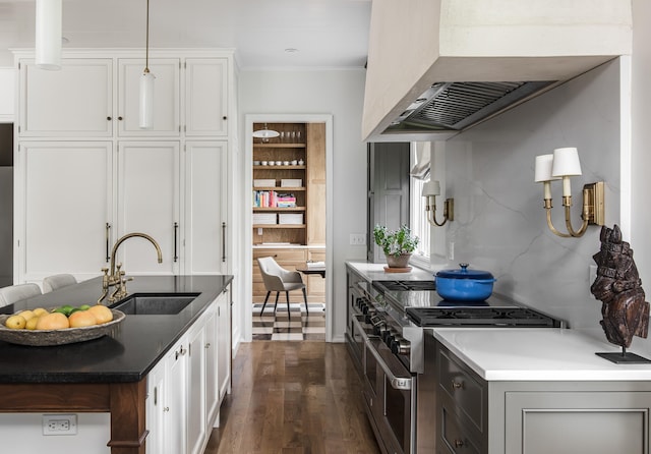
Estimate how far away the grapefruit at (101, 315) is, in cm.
182.5
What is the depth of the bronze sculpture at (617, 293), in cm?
147.9
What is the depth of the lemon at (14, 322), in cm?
170.5
